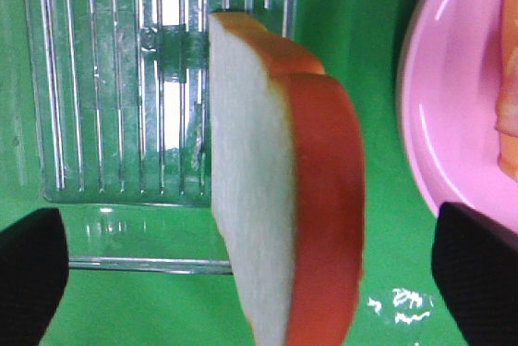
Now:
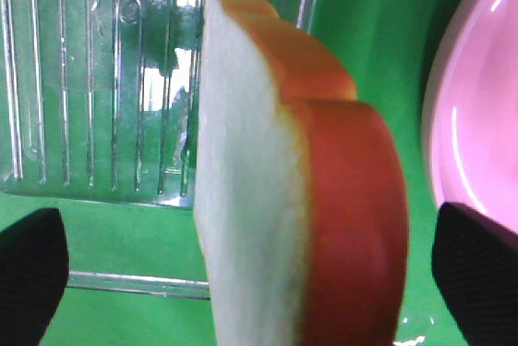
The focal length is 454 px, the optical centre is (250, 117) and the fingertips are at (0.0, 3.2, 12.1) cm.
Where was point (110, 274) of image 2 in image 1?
[146, 258]
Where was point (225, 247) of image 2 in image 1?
[240, 215]
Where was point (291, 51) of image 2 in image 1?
[275, 47]
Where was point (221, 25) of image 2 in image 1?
[223, 41]
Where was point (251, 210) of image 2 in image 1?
[257, 167]
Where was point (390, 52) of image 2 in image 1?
[363, 58]
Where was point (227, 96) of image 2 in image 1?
[233, 95]
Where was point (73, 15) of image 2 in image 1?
[103, 47]
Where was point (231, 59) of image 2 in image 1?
[233, 64]
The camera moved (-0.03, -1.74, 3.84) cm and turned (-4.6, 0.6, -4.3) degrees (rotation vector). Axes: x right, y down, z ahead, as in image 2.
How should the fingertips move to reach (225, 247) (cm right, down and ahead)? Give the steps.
Same point in image 1: (240, 215)
Lens distortion: small
With the camera's turn undone = (240, 215) rotated by (4.6, -0.6, 4.3) degrees = (230, 176)
Shift in y = 176 - 247 = -71 px
Pixels from centre = 176 - 117 = 59 px
Depth = (focal length · move down - pixels from centre · move ahead) / shift = (454 · (-1.74) - 59 · 3.84) / (-71) = (-789.96 - 226.56) / (-71) = -1016.52 / (-71) = 14.3 cm
Right of the camera = (x - centre x) · depth / focal length = (225 - 250) · 14.3 / 454 = -0.8 cm
Down from the camera = (y - centre y) · depth / focal length = (247 - 117) · 14.3 / 454 = 4.1 cm
Offset = (right, down, depth) - fingertips = (-0.8, 4.1, 14.3) - (0.0, 3.2, 12.1) = (-0.8, 0.9, 2.2) cm
Would closing now pinch that exact spot? no
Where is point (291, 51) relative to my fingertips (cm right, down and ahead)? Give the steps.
Same point in image 1: (275, 47)
Lens distortion: small
With the camera's turn undone = (275, 47) rotated by (4.6, -0.6, 4.3) degrees = (277, 11)
Shift in y = 11 - 51 = -40 px
Pixels from centre = 11 - 117 = -106 px
Depth = (focal length · move down - pixels from centre · move ahead) / shift = (454 · (-1.74) - (-106) · 3.84) / (-40) = (-789.96 - (-407.04)) / (-40) = -382.92 / (-40) = 9.6 cm
Right of the camera = (x - centre x) · depth / focal length = (291 - 250) · 9.6 / 454 = 0.9 cm
Down from the camera = (y - centre y) · depth / focal length = (51 - 117) · 9.6 / 454 = -1.4 cm
Offset = (right, down, depth) - fingertips = (0.9, -1.4, 9.6) - (0.0, 3.2, 12.1) = (0.9, -4.6, -2.5) cm
Would closing now pinch that exact spot? no
